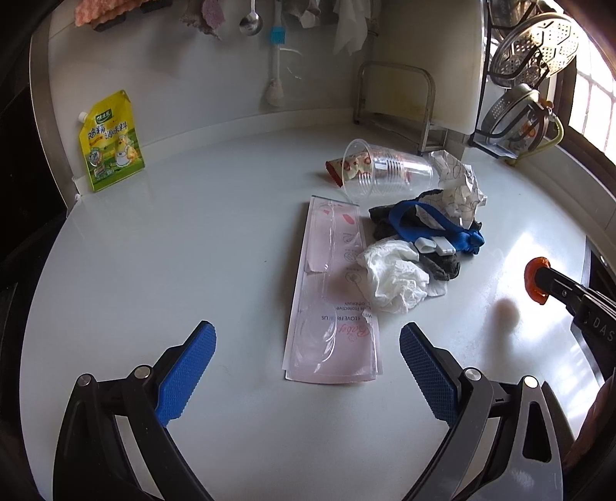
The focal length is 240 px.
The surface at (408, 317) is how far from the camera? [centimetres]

about 15.7 cm

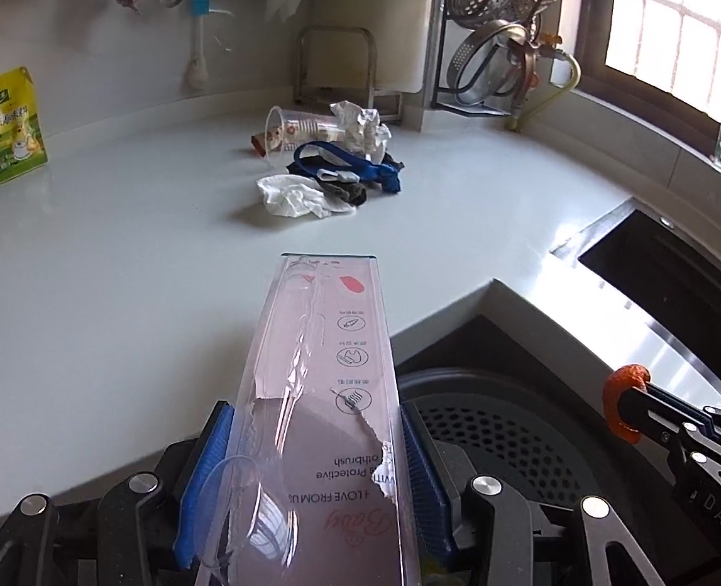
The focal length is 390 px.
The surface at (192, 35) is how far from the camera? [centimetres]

about 51.0 cm

